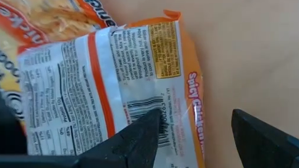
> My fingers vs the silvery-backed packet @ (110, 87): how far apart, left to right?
4.9 cm to the left
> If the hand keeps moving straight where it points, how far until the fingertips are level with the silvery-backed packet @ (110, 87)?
About 0.8 cm
